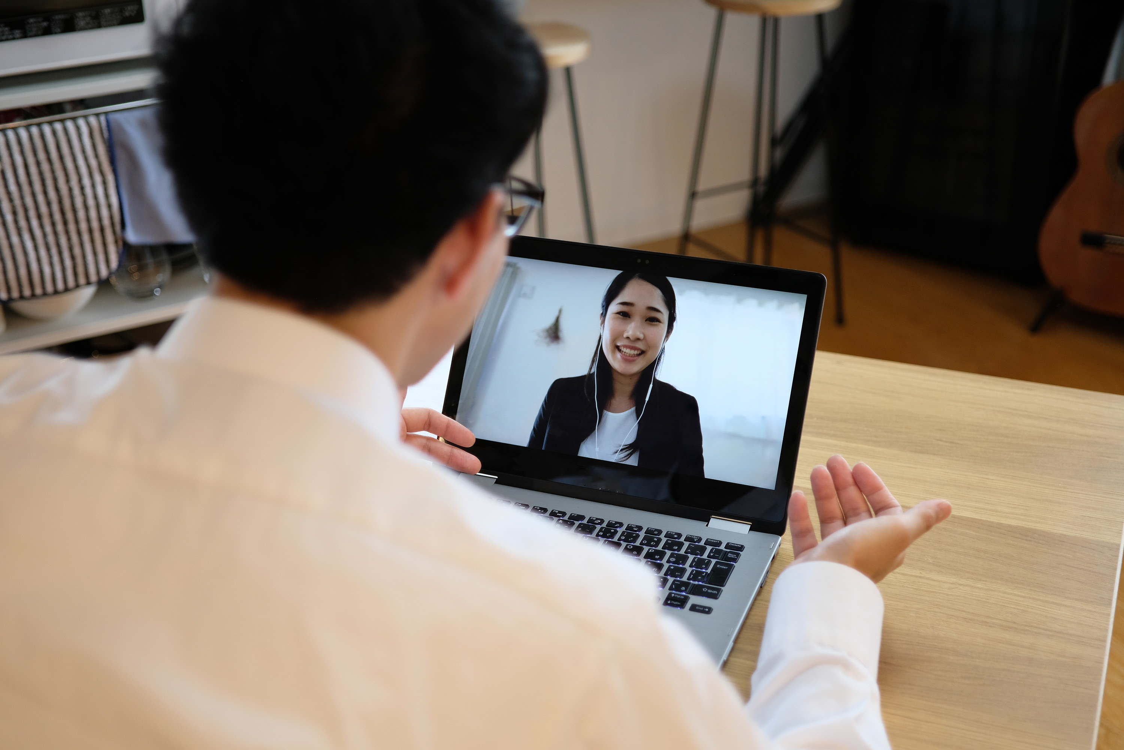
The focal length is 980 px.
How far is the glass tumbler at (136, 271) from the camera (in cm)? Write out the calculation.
Edge pixels: (110, 276), (170, 276)
True size ≈ 12.4 cm
Size in pixels = 170 - 110 = 60 px
Depth = focal length * true size / size in pixels = 980 * 12.4 / 60 = 202.5 cm
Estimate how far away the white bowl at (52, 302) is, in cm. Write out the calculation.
Edge pixels: (8, 306), (96, 287)
True size ≈ 17.3 cm
Size in pixels = sqrt((96 - 8)^2 + (306 - 287)^2) = 90 px
Depth = focal length * true size / size in pixels = 980 * 17.3 / 90 = 188.4 cm
